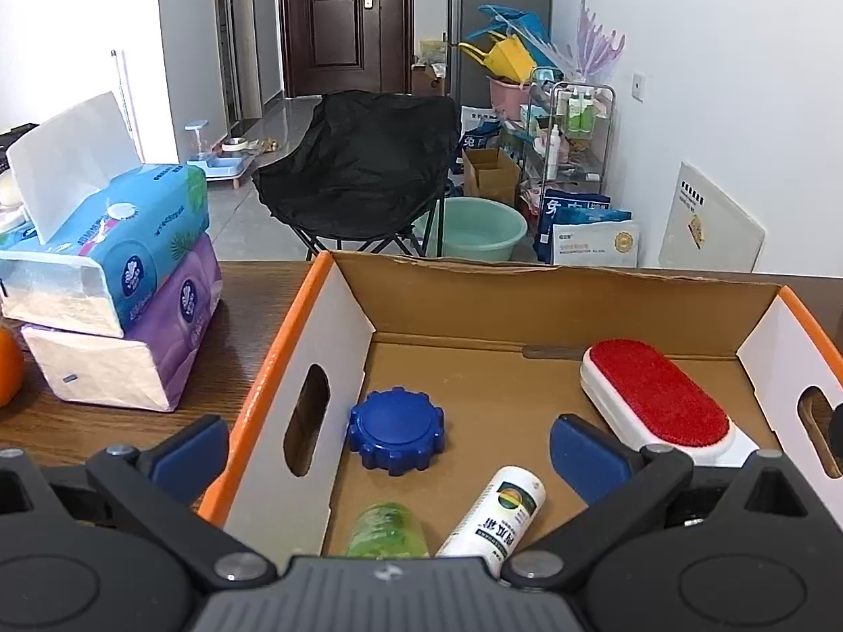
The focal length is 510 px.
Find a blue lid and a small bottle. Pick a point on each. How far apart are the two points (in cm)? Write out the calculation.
Blue lid: pixel (395, 430), depth ≈ 26.7 cm
Small bottle: pixel (500, 516), depth ≈ 20.7 cm
Difference across the image ≈ 5.3 cm
Depth difference = 26.7 - 20.7 = 6.0 cm
Distance = sqrt(difference across the image^2 + depth difference^2) = sqrt(5.3^2 + 6.0^2) = 8.0 cm
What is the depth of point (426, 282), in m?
0.326
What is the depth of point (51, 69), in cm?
212.2
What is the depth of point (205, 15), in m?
2.615
